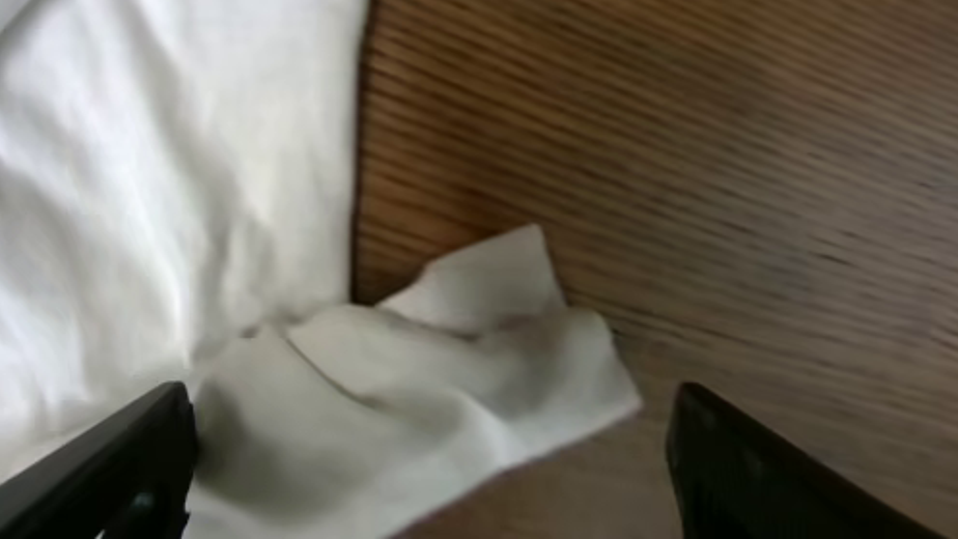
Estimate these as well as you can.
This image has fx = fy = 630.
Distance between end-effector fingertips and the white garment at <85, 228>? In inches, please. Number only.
2.7
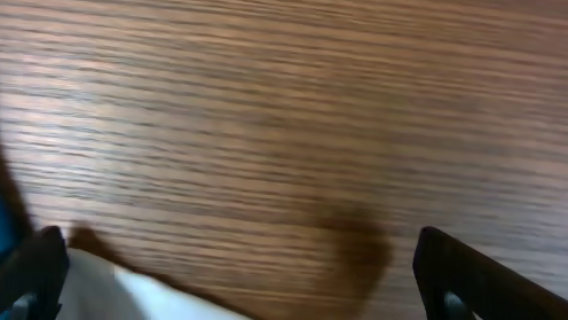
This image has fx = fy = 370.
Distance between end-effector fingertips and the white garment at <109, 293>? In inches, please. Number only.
1.6
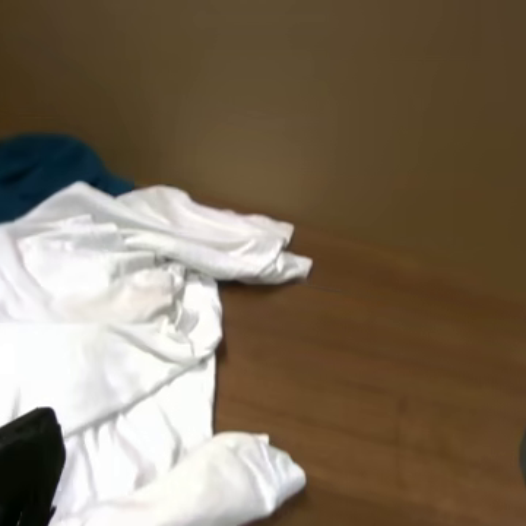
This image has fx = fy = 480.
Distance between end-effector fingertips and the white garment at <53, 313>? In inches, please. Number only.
12.4
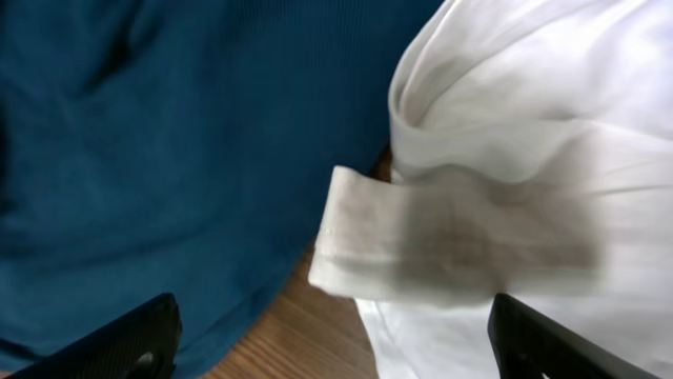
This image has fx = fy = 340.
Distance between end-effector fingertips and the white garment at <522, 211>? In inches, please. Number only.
3.1
